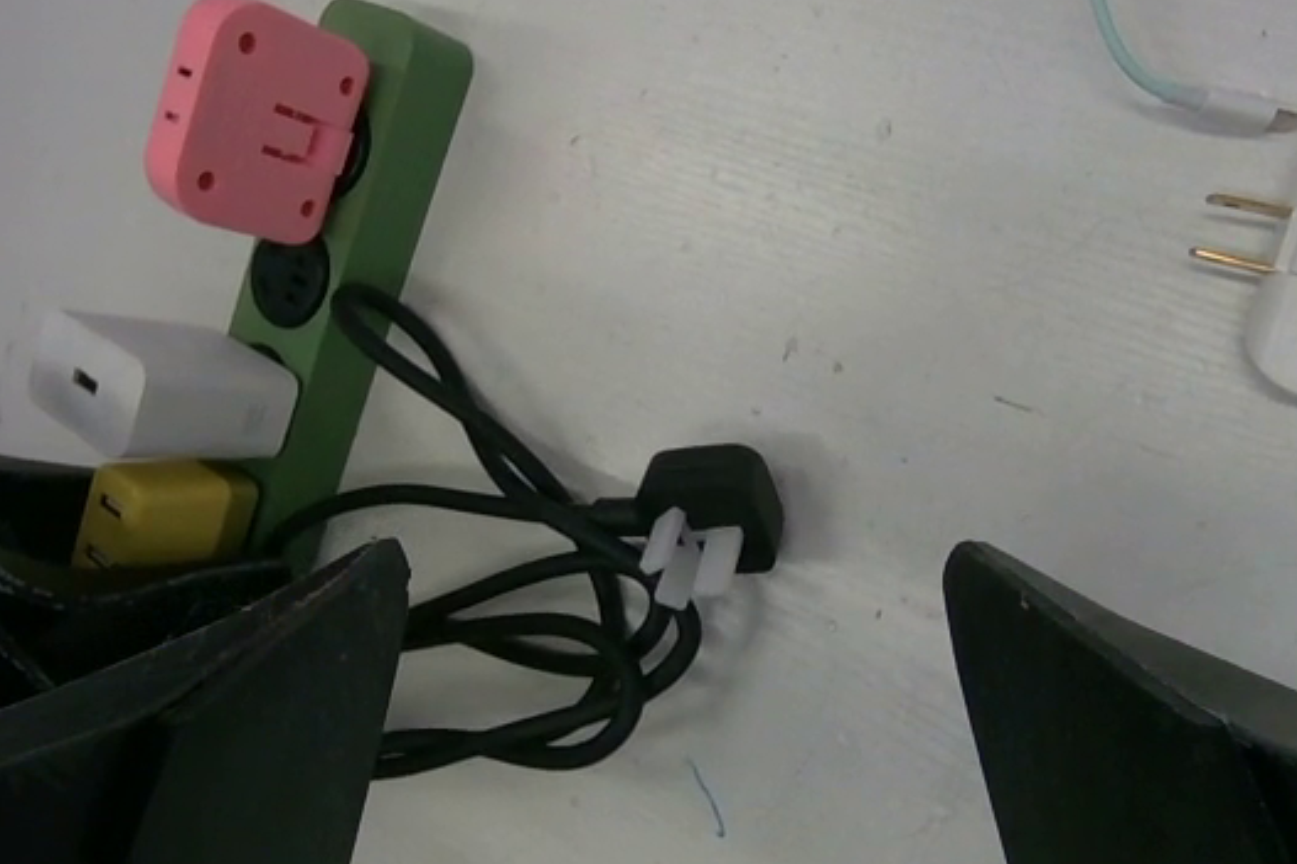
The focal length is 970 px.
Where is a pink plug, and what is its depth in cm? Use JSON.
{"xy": [262, 89], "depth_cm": 26.8}
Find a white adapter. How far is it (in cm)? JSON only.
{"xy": [141, 385], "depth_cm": 26.9}
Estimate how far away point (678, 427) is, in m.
0.290
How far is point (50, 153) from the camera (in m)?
0.438
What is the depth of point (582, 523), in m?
0.279
